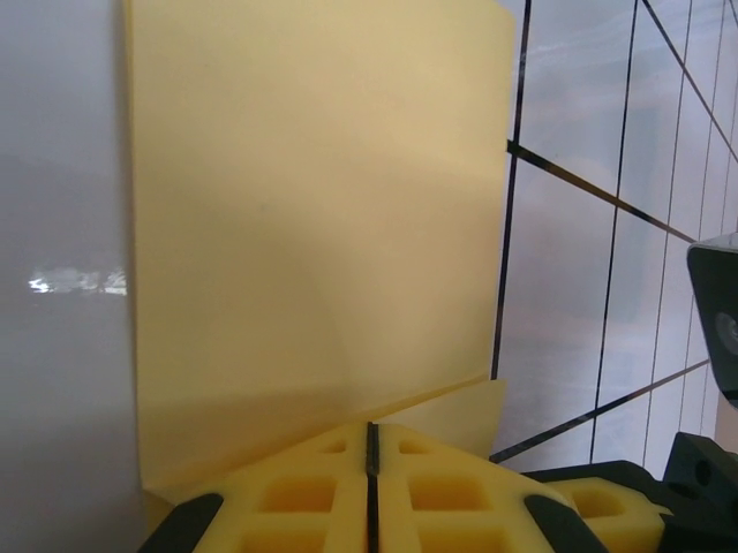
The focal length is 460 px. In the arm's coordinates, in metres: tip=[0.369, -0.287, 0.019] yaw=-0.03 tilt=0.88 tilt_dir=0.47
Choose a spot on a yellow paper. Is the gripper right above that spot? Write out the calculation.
Yellow paper: pixel (318, 141)
Where the gripper would land: (344, 433)
Gap right in the picture ≈ -0.007 m
Gap up in the picture ≈ 0.062 m
Picture right, in the arm's axes = (cos(yaw), sin(yaw)) = (cos(-0.03), sin(-0.03)) = (1.000, -0.030)
Picture up, in the arm's axes = (-sin(yaw), cos(yaw)) = (0.030, 1.000)
Move = gap right × picture right + gap up × picture up = -0.007 × (1.000, -0.030) + 0.062 × (0.030, 1.000) = (-0.005, 0.062) m
Goal = tip + move = (0.369, -0.287) + (-0.005, 0.062) = (0.364, -0.225) m
Distance to move = √((-0.005)² + 0.062²) = 0.062 m
Lined up (within 0.02 m)? 0.062 ≥ 0.02, so no
